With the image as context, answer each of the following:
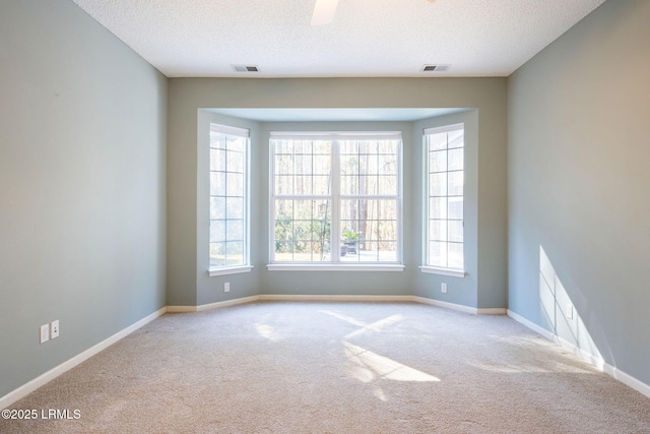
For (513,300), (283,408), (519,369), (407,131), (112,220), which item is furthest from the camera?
(407,131)

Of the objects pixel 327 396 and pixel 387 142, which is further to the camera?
pixel 387 142

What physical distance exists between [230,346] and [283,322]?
78 cm

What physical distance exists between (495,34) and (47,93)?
11.8 feet

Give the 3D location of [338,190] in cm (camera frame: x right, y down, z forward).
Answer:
(19, -36, 501)

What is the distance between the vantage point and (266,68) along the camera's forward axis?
4.02 meters

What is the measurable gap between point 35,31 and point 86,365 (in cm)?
240

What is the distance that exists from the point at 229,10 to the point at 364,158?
2625 millimetres

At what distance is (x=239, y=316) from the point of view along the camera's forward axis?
4.09m

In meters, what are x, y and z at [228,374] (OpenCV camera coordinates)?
(-0.70, 1.13, 2.61)

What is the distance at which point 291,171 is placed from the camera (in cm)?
502

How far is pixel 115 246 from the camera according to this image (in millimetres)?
3299

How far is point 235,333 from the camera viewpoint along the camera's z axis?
11.5 ft

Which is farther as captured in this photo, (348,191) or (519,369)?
(348,191)

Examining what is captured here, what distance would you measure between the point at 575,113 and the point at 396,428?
284cm

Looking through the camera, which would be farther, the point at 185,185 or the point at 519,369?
the point at 185,185

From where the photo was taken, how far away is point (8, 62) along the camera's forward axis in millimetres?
2207

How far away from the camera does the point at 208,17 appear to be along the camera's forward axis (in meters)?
2.98

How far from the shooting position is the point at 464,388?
2.40 meters

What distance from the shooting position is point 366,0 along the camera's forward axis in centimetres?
274

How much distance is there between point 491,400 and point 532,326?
1.79 m

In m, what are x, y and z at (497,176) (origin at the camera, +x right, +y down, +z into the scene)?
(2.01, -0.47, 4.23)

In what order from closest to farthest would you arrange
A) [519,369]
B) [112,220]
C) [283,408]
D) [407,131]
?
[283,408]
[519,369]
[112,220]
[407,131]
